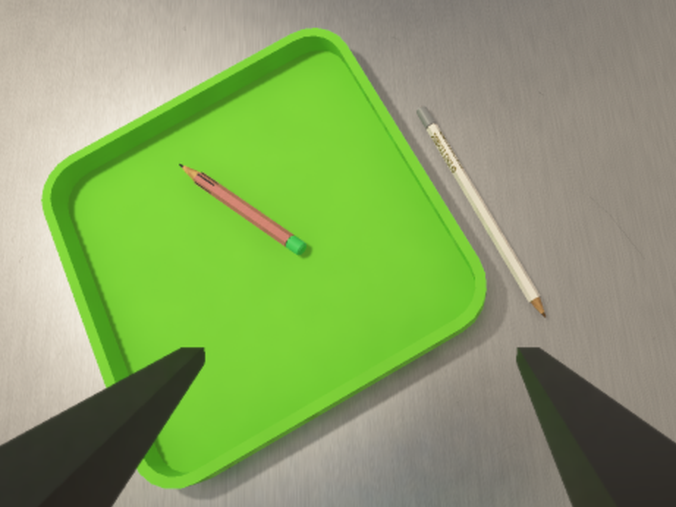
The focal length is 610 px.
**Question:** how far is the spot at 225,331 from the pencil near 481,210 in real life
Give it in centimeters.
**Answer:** 16 cm

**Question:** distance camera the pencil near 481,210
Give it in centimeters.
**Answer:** 33 cm

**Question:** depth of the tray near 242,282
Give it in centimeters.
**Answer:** 35 cm

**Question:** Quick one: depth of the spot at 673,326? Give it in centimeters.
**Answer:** 30 cm

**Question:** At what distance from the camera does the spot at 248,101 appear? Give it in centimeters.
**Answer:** 38 cm

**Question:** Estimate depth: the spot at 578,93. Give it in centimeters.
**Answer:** 34 cm

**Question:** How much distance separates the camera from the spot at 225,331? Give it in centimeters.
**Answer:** 35 cm

